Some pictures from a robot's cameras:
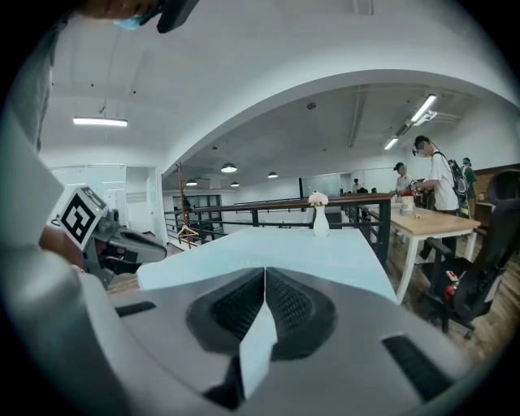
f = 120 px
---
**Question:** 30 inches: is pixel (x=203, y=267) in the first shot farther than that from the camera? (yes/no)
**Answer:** No

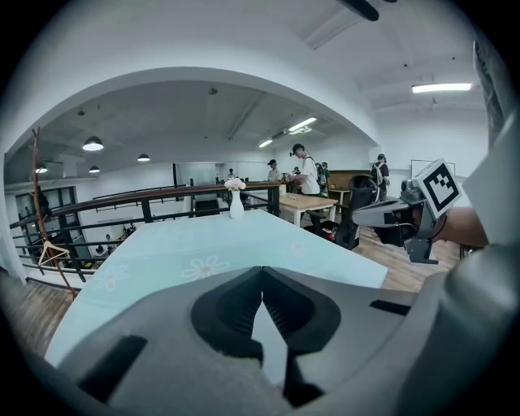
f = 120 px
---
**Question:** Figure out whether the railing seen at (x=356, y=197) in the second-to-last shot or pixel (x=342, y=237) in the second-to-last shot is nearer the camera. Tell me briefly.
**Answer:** Pixel (x=342, y=237) in the second-to-last shot is closer to the camera.

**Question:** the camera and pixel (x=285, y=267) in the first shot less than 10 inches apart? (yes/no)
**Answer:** No

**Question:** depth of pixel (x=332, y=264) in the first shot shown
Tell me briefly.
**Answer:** 16.7 inches from the camera.

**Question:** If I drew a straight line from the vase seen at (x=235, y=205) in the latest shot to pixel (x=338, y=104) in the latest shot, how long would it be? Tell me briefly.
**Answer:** Looks like 92.8 inches.

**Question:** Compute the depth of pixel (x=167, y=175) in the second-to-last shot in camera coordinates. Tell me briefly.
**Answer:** It's roughly 123.8 inches from the lens.

